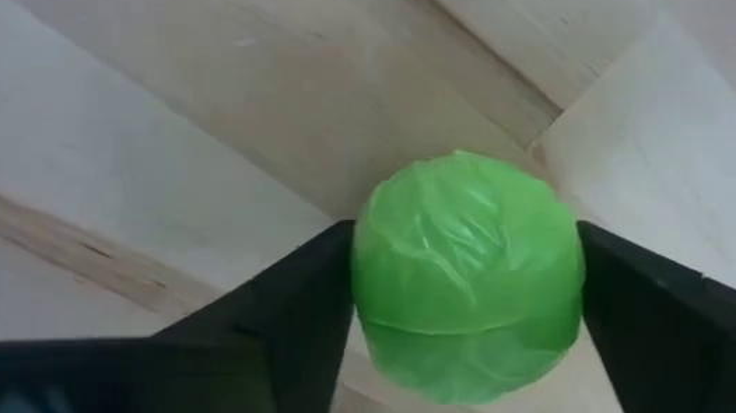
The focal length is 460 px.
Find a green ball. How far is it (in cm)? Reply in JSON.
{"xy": [465, 268], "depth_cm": 7.9}
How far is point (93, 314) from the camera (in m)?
0.122
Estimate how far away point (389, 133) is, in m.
0.107
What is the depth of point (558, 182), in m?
0.115
